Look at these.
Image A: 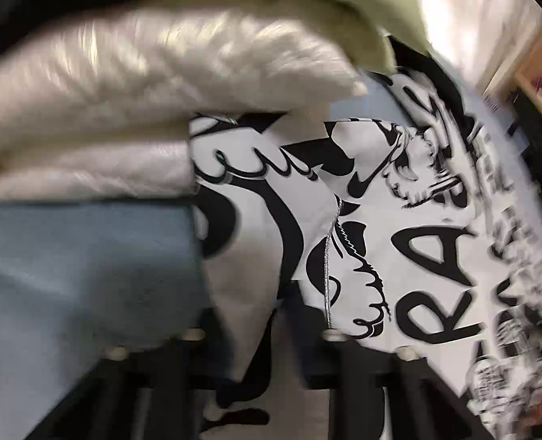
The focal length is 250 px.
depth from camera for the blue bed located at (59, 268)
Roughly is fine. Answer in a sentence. It's roughly 10 centimeters from the lens.
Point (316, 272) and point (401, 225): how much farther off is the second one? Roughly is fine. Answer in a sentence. I'd say 4 centimeters.
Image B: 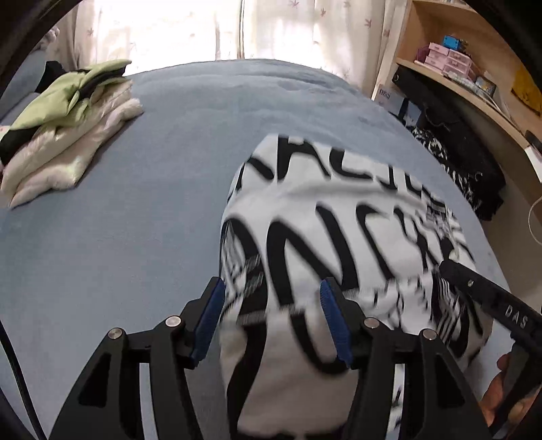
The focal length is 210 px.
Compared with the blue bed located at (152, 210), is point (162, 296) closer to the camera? yes
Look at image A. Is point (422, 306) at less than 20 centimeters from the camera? yes
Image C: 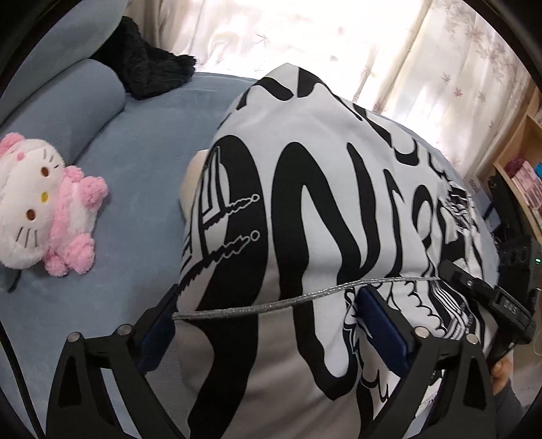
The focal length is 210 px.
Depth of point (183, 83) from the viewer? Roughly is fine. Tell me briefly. Somewhere near 47 centimeters.
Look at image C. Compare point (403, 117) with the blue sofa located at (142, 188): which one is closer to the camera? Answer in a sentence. The closer one is the blue sofa located at (142, 188).
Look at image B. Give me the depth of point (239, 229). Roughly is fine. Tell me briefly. Maybe 16 centimeters.
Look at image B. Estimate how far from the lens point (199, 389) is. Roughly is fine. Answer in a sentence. It's roughly 11 centimeters from the lens.
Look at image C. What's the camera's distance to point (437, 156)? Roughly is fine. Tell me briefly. Estimated at 57 centimeters.
